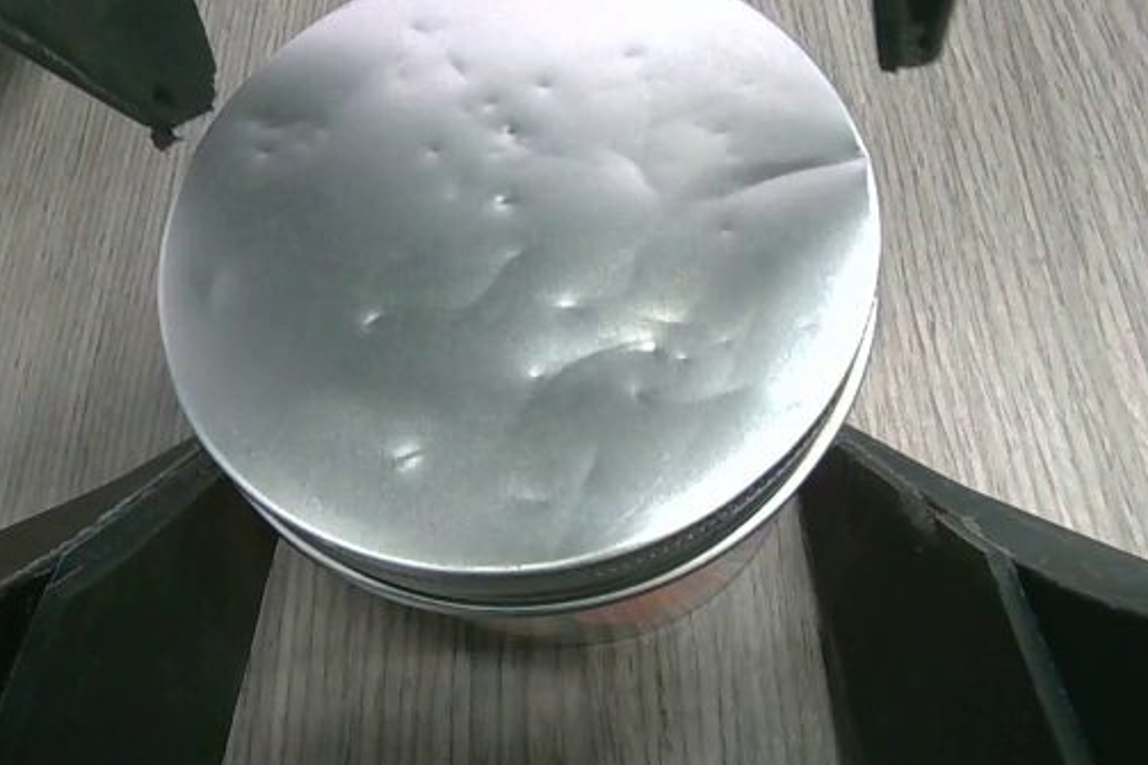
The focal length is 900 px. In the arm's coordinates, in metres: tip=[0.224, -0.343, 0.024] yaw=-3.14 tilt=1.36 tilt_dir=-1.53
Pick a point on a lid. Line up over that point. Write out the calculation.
Lid: at (523, 252)
Spot straight below the gripper: (543, 436)
Error right in the image ≈ 0.008 m, after correcting for the viewing angle (in raw pixels, the point is left of the landing spot)
Error up in the image ≈ -0.001 m
Image right, in the arm's axes = (cos(yaw), sin(yaw)) = (cos(-3.14), sin(-3.14)) = (-1.000, -0.002)
Image up, in the arm's axes = (-sin(yaw), cos(yaw)) = (0.002, -1.000)
Move = error right × image right + error up × image up = 0.008 × (-1.000, -0.002) + (-0.001) × (0.002, -1.000) = (-0.008, 0.001) m
Target = tip + move = (0.224, -0.343) + (-0.008, 0.001) = (0.216, -0.342) m
Distance to move = √((-0.008)² + 0.001²) = 0.008 m
Already lined up (within 0.02 m)? 0.008 < 0.02, so yes
